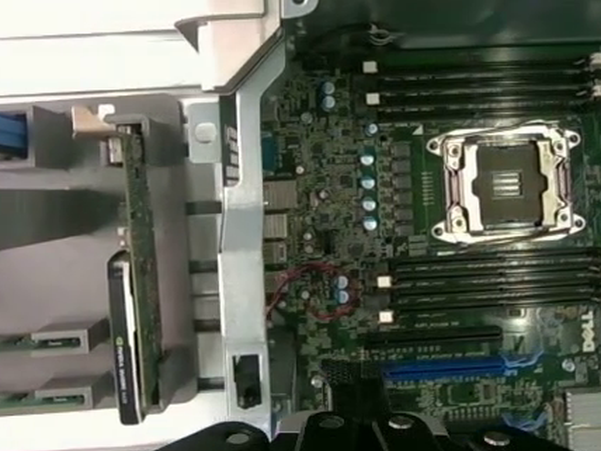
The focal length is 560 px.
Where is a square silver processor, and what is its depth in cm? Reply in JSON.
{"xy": [506, 172], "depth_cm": 36.0}
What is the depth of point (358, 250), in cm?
35.8
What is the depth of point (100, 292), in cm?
36.5
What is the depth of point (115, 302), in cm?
29.4
